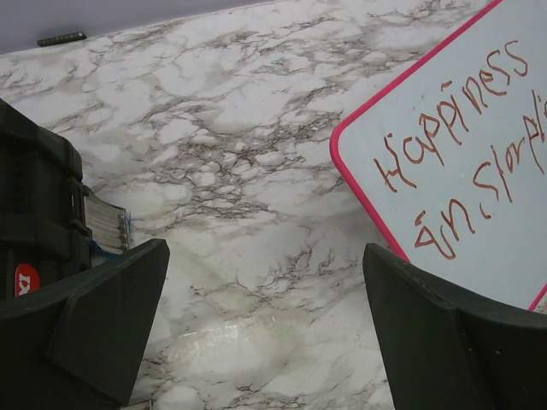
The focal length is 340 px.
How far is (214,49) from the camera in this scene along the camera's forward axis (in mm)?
566

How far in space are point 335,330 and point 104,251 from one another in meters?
0.267

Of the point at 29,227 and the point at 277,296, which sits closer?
the point at 29,227

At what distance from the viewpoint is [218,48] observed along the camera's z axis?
0.568 m

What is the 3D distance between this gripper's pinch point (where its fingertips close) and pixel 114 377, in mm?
72

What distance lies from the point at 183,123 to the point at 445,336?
0.482 m

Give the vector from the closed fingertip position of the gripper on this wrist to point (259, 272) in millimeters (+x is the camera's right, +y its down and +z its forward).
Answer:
(-13, 56, 245)

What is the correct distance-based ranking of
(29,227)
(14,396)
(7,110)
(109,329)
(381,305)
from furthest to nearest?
(7,110) → (29,227) → (381,305) → (109,329) → (14,396)

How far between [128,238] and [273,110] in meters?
0.274

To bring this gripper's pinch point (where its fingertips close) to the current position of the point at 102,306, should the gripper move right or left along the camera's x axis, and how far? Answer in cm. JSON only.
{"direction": "left", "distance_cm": 4.3}

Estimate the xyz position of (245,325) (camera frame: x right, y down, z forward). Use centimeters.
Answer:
(-3.3, 12.8, 36.9)

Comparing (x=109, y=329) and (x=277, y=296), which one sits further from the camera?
(x=277, y=296)

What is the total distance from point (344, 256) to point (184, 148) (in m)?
0.267

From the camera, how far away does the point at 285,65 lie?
548mm

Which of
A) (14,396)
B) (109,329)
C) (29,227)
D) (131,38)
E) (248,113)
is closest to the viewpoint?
(14,396)

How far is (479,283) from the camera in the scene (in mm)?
322

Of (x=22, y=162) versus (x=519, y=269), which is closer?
(x=22, y=162)

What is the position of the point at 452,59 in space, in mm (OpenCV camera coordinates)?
(172, -145, 322)

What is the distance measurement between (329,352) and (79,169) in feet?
1.077

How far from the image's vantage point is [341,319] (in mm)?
370

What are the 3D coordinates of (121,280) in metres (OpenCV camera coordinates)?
(-0.049, 0.023, 0.105)

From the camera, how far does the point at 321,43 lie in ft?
1.873

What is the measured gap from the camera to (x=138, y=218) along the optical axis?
1.400 feet

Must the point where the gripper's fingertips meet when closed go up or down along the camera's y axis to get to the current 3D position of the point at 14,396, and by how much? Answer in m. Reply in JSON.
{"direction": "down", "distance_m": 0.019}

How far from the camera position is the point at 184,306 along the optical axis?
0.378m

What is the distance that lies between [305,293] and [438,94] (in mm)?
247

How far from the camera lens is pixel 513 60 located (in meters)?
0.352
